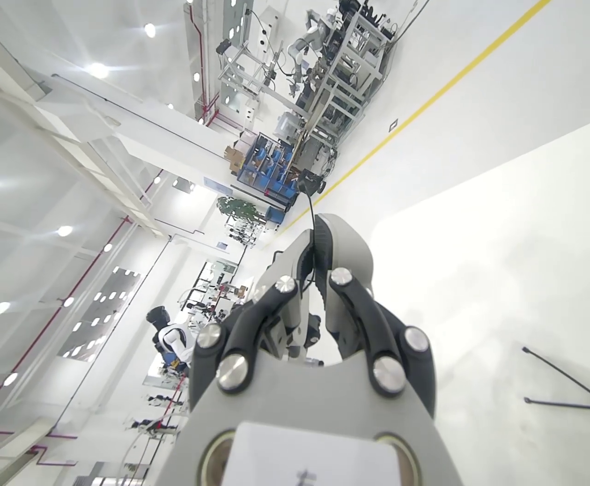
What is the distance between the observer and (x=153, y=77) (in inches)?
186.86

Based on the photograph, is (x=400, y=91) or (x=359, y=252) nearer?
(x=359, y=252)

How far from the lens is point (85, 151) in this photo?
13.013ft

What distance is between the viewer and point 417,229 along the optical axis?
1.498ft

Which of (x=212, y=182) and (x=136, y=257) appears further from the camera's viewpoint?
(x=136, y=257)

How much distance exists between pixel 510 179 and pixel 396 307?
11.55 inches

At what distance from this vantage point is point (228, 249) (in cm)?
664.8

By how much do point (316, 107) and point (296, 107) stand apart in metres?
0.47

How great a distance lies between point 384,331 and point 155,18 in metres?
6.83

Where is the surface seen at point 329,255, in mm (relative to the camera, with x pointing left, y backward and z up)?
(-8, -100, -14)

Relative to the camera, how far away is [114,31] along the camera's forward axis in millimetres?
3721

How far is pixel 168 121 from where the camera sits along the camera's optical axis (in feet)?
14.30

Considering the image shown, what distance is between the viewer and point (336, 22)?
10.821ft

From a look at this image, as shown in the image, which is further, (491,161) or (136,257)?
(136,257)

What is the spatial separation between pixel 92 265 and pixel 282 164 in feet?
19.16

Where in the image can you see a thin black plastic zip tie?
(310, 206)

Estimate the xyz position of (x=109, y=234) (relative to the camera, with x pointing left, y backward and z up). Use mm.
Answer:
(5759, -5814, -211)

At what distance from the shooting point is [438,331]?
32.3cm
